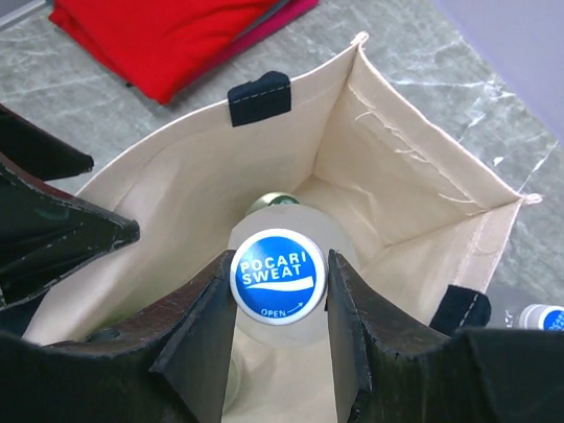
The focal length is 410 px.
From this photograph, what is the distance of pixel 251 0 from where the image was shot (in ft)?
1.566

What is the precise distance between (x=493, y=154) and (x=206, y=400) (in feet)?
1.743

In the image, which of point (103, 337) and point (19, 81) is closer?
point (103, 337)

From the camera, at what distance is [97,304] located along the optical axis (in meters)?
0.259

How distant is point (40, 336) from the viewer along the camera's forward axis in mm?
233

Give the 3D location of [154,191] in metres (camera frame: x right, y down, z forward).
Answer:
(-0.080, -0.012, 0.259)

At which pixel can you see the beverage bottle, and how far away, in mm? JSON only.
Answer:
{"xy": [277, 272], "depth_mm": 124}

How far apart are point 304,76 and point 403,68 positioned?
1.160ft

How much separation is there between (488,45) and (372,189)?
1.029 ft

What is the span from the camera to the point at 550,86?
1.644 feet

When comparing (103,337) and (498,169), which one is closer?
(103,337)

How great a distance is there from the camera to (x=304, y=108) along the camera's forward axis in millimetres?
272

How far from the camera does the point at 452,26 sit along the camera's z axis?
1.837ft

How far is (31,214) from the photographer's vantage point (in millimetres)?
198

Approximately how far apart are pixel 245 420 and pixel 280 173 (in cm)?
20.2

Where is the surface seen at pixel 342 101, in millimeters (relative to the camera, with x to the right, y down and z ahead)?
(41, -75, 278)

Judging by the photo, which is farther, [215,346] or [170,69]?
[170,69]

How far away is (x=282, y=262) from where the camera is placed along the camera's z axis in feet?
0.408
